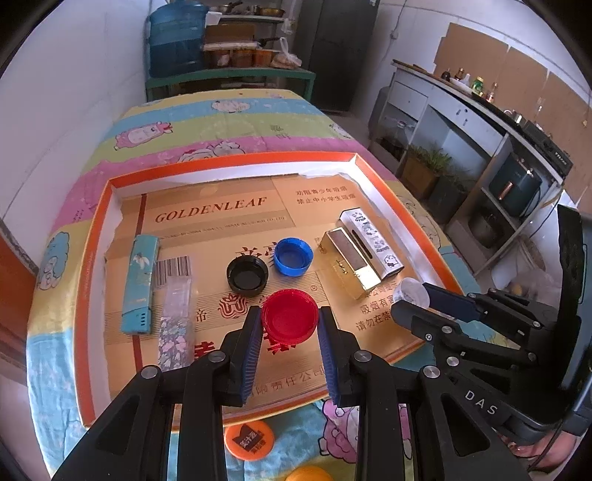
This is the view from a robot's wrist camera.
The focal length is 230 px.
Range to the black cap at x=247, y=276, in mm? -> 168 millimetres
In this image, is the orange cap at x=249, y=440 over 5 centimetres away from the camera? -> yes
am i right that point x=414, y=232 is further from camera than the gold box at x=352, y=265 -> yes
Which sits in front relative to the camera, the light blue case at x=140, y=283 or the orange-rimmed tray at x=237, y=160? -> the light blue case
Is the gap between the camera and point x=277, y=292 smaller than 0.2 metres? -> yes
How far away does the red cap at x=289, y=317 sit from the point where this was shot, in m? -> 0.120 metres
